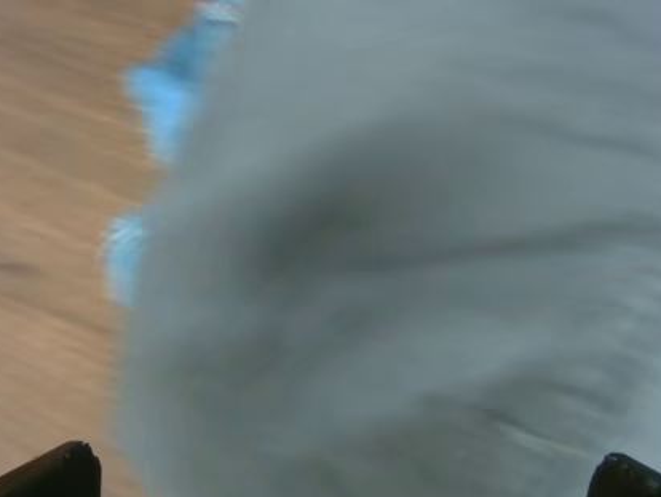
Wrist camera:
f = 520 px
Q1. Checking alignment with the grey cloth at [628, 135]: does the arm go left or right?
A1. Right

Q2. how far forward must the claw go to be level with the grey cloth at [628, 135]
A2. 0.137 metres

